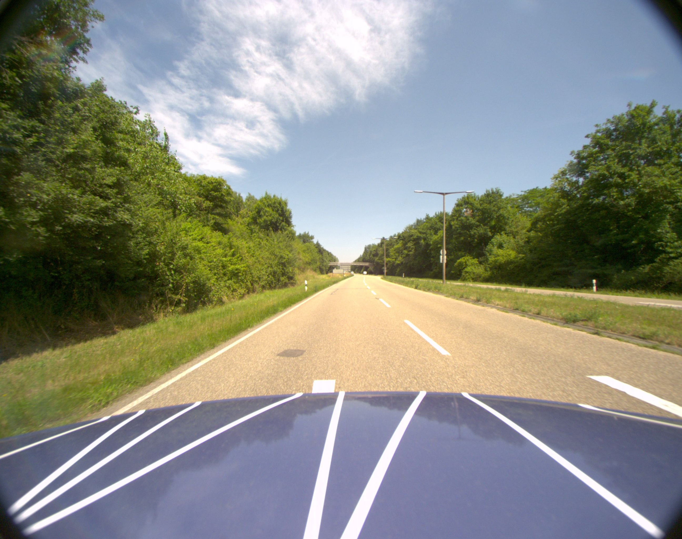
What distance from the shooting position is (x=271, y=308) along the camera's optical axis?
10.5 m

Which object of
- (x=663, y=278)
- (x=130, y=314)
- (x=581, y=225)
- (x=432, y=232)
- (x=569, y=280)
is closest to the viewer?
(x=130, y=314)

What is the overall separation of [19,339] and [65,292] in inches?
92.2

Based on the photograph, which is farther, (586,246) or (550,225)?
(550,225)

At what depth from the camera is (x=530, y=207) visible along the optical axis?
191 ft

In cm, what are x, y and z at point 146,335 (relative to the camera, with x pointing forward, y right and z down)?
(659, -538, 173)

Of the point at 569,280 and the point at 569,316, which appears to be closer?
the point at 569,316

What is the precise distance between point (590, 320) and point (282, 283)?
2045cm

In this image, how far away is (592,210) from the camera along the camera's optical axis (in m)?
20.3

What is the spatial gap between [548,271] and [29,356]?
34839 millimetres

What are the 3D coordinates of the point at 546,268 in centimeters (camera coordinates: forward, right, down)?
(2695, 2292, -40)

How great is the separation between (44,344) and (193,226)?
907 cm

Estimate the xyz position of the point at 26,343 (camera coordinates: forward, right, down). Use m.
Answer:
(5.46, -7.20, 1.63)

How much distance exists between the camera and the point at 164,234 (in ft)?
30.2

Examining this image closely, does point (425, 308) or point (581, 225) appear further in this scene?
point (581, 225)

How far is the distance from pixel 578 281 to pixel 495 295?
45.4 feet

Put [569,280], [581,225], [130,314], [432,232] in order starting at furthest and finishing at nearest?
[432,232], [569,280], [581,225], [130,314]

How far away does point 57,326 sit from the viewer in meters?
6.41

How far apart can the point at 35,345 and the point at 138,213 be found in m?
4.50

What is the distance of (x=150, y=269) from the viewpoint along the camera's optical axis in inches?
339

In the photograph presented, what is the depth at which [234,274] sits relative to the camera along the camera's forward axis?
15.4 metres

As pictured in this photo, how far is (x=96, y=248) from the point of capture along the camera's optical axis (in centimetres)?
623

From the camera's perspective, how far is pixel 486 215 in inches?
1656
